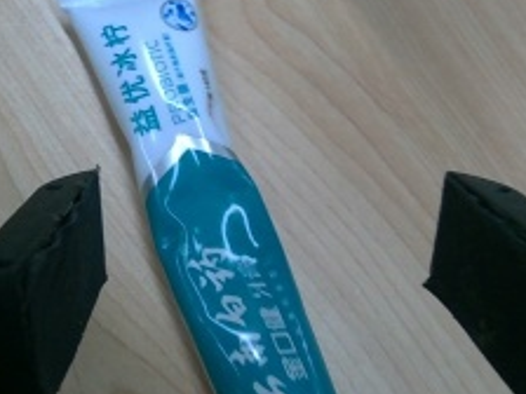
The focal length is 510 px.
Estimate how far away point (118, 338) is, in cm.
15.6
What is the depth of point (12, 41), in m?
0.170
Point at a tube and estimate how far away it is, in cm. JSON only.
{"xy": [132, 12], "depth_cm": 16.4}
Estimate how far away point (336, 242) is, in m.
0.176
